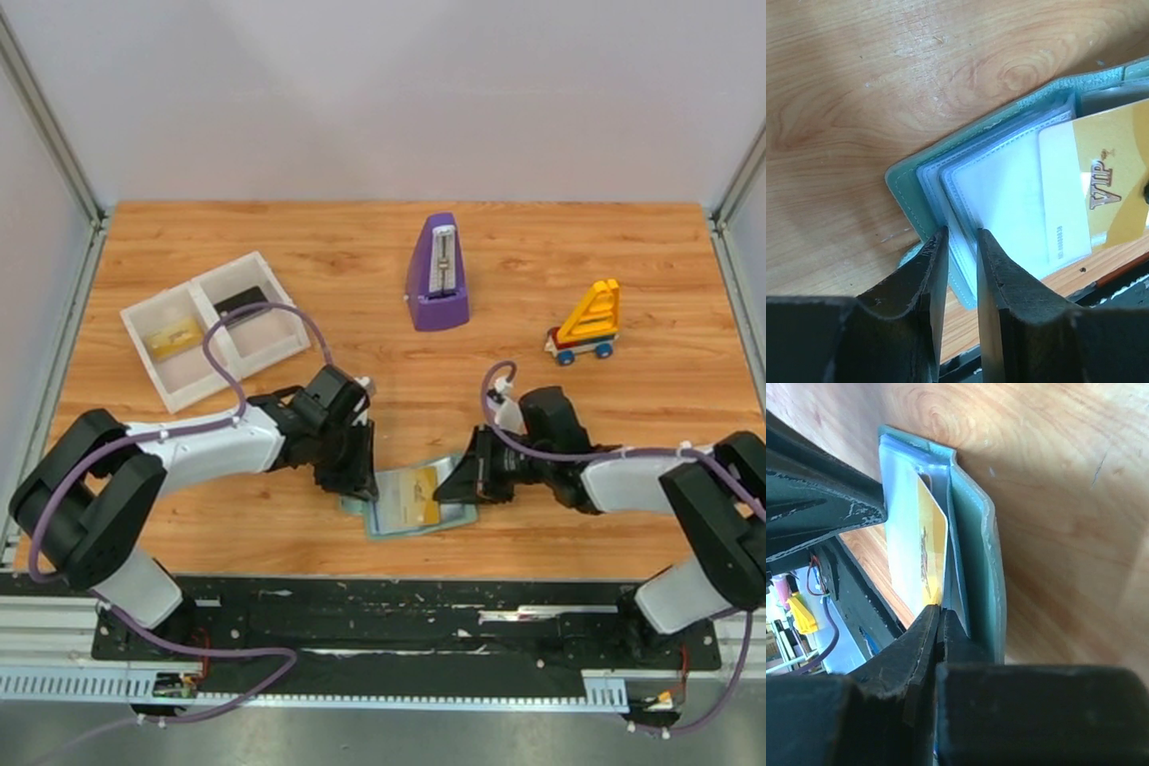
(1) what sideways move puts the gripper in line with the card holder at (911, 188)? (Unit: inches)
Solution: left: 0.7 in
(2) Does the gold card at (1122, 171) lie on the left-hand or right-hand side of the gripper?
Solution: right
